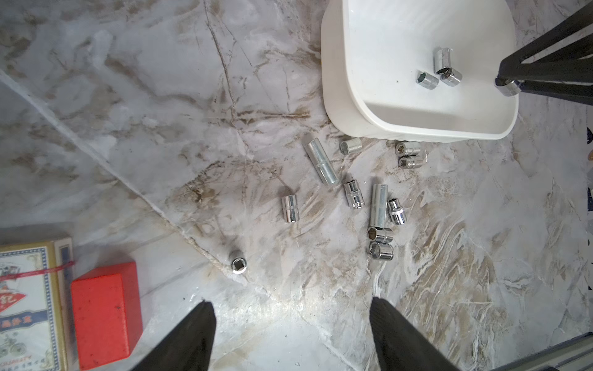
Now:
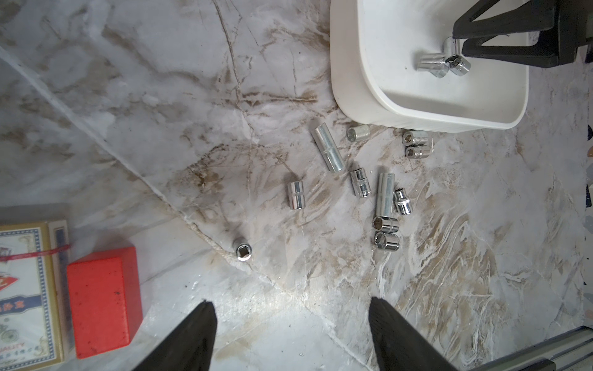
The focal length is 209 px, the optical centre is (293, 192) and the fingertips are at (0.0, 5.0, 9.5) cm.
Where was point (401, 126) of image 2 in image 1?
[393, 138]
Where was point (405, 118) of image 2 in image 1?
[394, 133]
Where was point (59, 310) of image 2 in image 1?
[64, 324]
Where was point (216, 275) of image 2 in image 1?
[213, 288]
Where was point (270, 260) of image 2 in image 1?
[266, 271]
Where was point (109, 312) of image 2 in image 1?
[110, 325]
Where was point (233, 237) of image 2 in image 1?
[229, 250]
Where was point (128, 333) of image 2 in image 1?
[128, 346]
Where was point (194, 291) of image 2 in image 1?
[191, 303]
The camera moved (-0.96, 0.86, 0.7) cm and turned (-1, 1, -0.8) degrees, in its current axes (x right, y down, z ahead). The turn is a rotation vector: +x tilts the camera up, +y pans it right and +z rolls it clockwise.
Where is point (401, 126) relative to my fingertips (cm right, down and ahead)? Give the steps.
Match in image 1: (393, 138)
Lens distortion: small
Corrected for the turn = (393, 138) rotated by (1, -1, 0.8) degrees = (390, 136)
Disparity in x = 390 - 401 = -11 px
Pixels from centre = 390 - 293 = 97 px
Depth = (focal length * move right - pixels from centre * move ahead) / disparity = (209 * (-0.96) - 97 * 0.7) / (-11) = (-200.64 - 67.9) / (-11) = -268.54 / (-11) = 24.4 cm
Right of the camera ~ 12.7 cm
Down from the camera ~ -7.3 cm
Offset = (right, down, depth) - fingertips = (12.7, -7.3, 24.4) - (0.0, 5.0, 9.5) = (12.7, -12.3, 14.9) cm
Would closing now pinch that exact spot? no
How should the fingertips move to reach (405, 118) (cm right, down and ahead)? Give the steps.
Match in image 1: (394, 133)
Lens distortion: small
Corrected for the turn = (394, 133) rotated by (1, -1, 0.8) degrees = (391, 131)
Disparity in x = 391 - 405 = -14 px
Pixels from centre = 391 - 293 = 98 px
Depth = (focal length * move right - pixels from centre * move ahead) / disparity = (209 * (-0.96) - 98 * 0.7) / (-14) = (-200.64 - 68.6) / (-14) = -269.24 / (-14) = 19.2 cm
Right of the camera ~ 10.3 cm
Down from the camera ~ -6.4 cm
Offset = (right, down, depth) - fingertips = (10.3, -6.4, 19.2) - (0.0, 5.0, 9.5) = (10.3, -11.4, 9.7) cm
Would closing now pinch that exact spot? no
